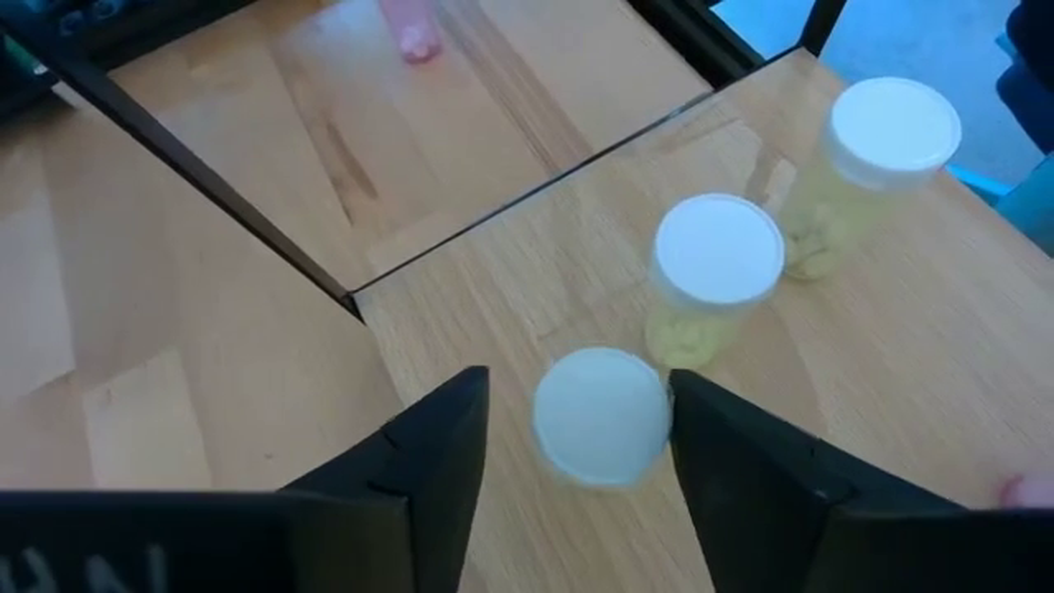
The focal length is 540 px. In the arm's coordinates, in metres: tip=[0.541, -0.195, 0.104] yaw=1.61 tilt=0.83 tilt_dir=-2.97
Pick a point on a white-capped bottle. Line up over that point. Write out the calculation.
White-capped bottle: pixel (605, 417)
Where the gripper would land: (580, 395)
Error right in the picture: about 0.005 m
Error up in the picture: about -0.007 m
Picture right, in the arm's axes = (cos(yaw), sin(yaw)) = (cos(1.61), sin(1.61)) = (-0.039, 0.999)
Picture up, in the arm's axes = (-sin(yaw), cos(yaw)) = (-0.999, -0.039)
Move = error right * picture right + error up * picture up = 0.005 * (-0.039, 0.999) + (-0.007) * (-0.999, -0.039) = (0.007, 0.005) m
Target = tip + move = (0.541, -0.195) + (0.007, 0.005) = (0.548, -0.190) m
Distance to move = sqrt(0.007^2 + 0.005^2) = 0.009 m
Lined up already (within 0.02 m)? 0.009 < 0.02, so yes
